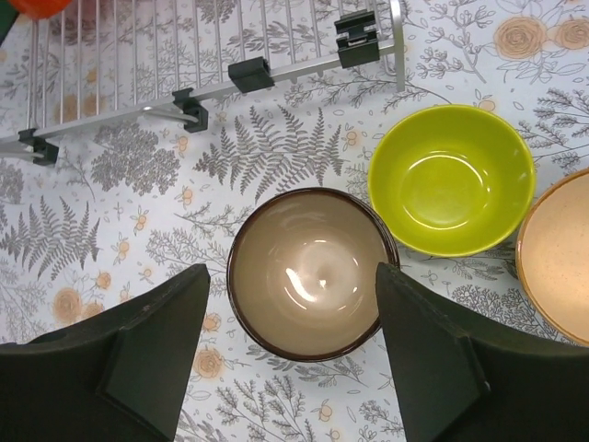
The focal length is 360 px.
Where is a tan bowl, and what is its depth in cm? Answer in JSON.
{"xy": [307, 252], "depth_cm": 30.1}
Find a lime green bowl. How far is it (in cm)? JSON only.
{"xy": [453, 175], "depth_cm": 29.7}
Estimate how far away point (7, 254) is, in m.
0.441
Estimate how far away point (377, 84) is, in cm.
33.7
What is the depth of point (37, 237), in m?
0.431
